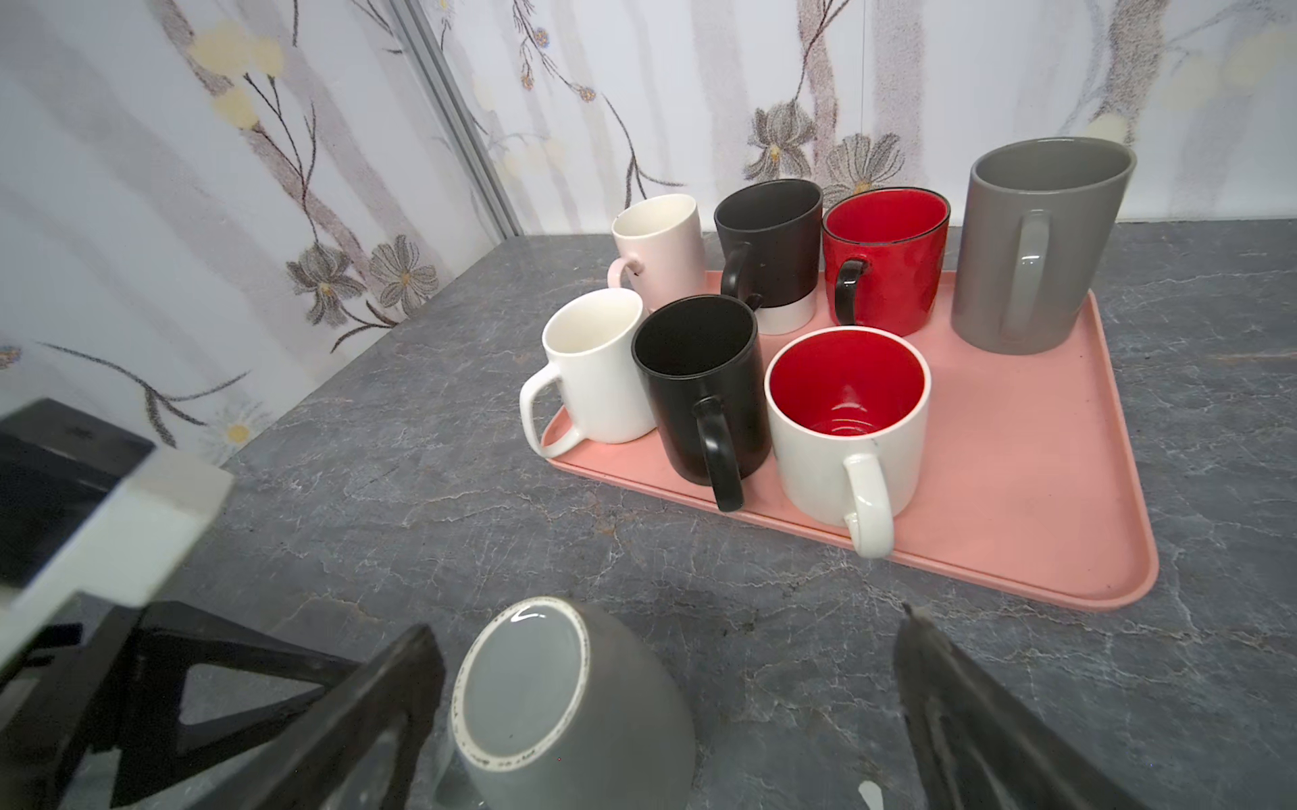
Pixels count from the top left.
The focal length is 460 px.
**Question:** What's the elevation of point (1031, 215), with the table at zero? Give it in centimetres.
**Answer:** about 10.6 centimeters

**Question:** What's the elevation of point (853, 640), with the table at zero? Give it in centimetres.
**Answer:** about 0.0 centimeters

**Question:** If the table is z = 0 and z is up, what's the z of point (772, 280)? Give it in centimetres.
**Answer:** about 6.0 centimeters

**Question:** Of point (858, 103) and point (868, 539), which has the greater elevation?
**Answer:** point (858, 103)

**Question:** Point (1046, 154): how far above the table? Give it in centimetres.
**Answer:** about 11.0 centimeters

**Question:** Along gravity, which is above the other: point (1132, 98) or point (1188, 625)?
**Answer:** point (1132, 98)

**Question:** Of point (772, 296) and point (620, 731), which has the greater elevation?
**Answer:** point (620, 731)

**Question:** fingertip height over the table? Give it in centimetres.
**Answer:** about 16.5 centimeters

